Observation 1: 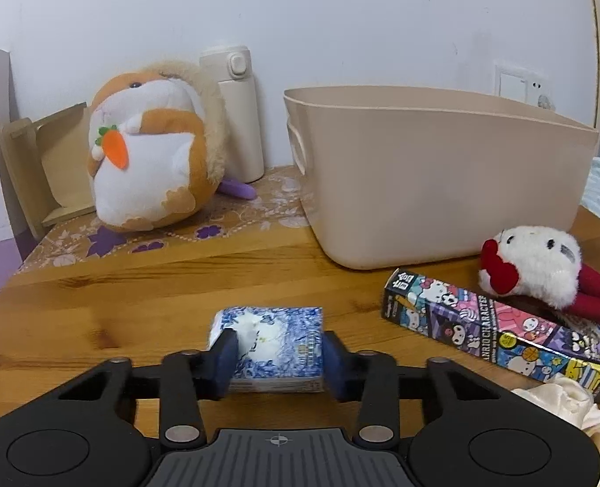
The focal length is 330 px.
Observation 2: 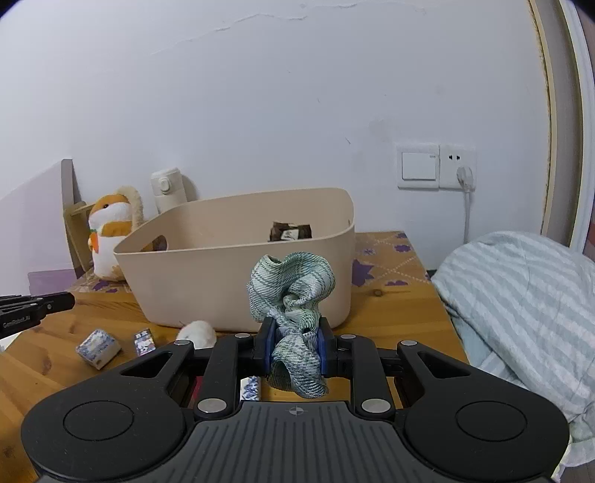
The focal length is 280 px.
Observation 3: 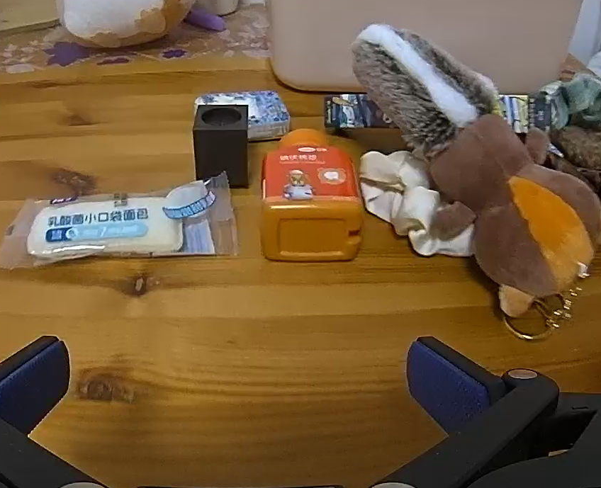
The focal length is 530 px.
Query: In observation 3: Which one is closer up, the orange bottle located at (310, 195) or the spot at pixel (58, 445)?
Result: the spot at pixel (58, 445)
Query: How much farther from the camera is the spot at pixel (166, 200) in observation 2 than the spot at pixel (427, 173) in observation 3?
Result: 7.7 inches
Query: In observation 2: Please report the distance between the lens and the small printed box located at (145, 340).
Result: 11.0 inches
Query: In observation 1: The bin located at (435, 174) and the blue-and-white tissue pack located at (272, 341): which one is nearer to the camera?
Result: the blue-and-white tissue pack
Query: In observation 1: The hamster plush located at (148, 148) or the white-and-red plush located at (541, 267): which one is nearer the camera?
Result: the white-and-red plush
